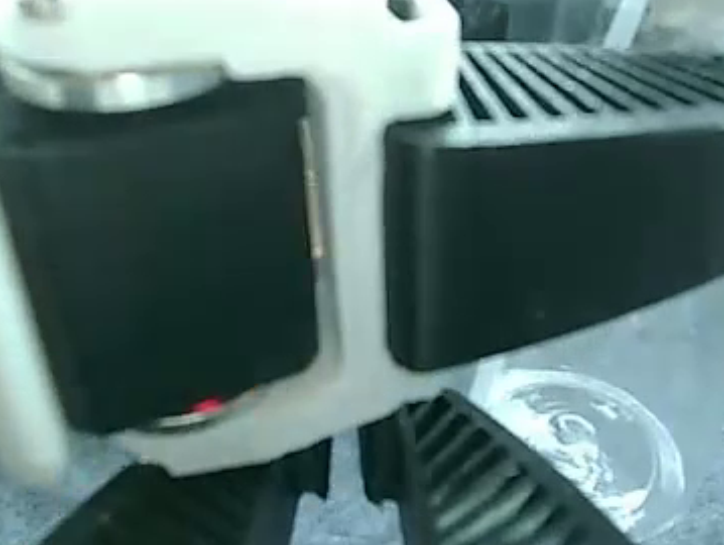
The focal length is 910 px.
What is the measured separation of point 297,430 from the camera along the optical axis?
83 millimetres

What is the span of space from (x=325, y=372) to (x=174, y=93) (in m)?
0.03

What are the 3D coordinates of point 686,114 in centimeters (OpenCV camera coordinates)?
(2.6, -1.3, 7.1)

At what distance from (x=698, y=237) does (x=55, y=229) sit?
0.05 m

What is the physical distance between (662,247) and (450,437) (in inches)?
1.70

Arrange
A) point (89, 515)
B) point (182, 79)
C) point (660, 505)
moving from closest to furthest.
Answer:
point (182, 79)
point (89, 515)
point (660, 505)

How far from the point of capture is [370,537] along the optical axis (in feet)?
0.82

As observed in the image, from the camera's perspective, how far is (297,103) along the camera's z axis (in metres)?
0.07

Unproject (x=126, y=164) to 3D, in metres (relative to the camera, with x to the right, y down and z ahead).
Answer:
(-0.016, -0.008, 0.064)

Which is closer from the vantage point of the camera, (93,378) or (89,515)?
(93,378)

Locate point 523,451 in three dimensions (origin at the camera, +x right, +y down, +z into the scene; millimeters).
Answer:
(19, 20, 106)

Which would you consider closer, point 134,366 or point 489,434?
point 134,366

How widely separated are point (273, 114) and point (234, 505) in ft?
0.17

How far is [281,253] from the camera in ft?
0.24

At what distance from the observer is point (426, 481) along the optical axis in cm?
10.2

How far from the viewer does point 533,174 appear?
0.07m

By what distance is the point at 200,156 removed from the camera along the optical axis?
0.215 ft

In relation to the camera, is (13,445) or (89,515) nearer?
(13,445)

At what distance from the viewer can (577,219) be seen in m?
0.07

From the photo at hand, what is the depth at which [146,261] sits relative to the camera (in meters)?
0.07

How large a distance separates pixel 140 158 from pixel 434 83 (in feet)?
0.07

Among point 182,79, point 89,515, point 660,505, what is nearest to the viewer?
point 182,79
